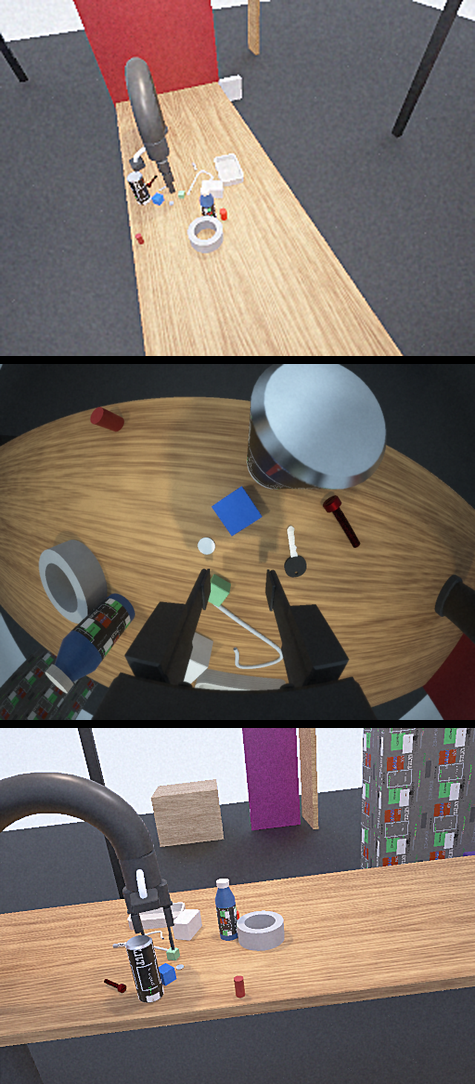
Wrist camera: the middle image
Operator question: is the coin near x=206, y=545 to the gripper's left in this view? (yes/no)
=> yes
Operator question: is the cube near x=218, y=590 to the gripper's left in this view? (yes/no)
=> yes
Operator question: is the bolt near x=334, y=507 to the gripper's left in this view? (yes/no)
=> no
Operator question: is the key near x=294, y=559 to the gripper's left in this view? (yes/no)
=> no
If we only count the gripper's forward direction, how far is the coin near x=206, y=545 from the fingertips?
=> 42mm ahead.
